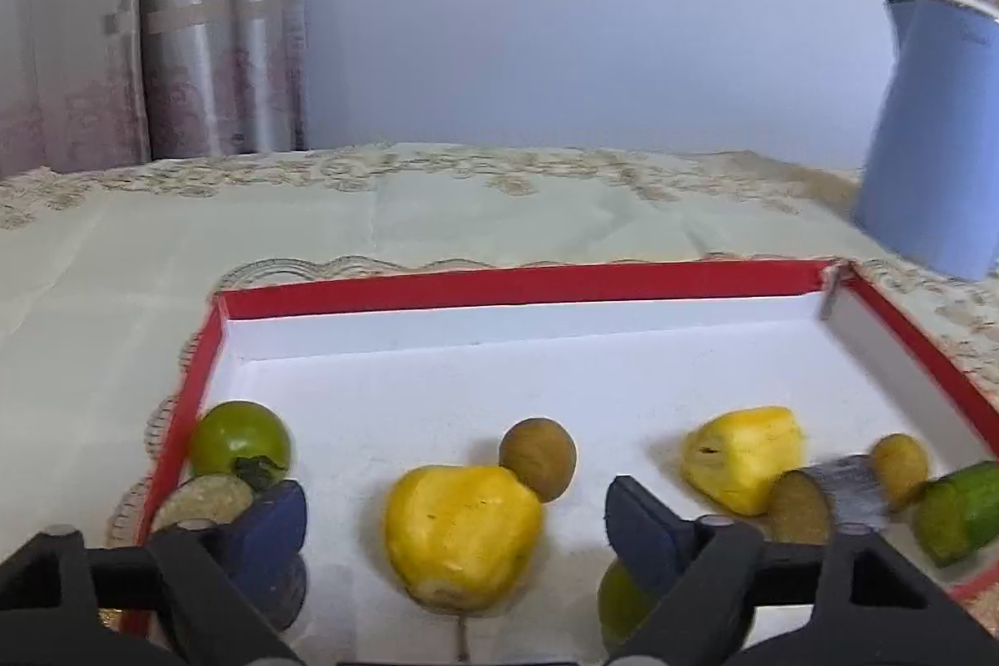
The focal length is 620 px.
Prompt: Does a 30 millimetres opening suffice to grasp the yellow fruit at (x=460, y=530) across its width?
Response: no

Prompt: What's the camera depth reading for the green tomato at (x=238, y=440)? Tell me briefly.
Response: The depth of the green tomato at (x=238, y=440) is 182 millimetres.

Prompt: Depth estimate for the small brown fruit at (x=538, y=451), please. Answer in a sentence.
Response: Measured from the camera, the small brown fruit at (x=538, y=451) is 185 millimetres away.

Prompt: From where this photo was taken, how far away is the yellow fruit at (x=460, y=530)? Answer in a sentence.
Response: Judging by eye, the yellow fruit at (x=460, y=530) is 162 millimetres from the camera.

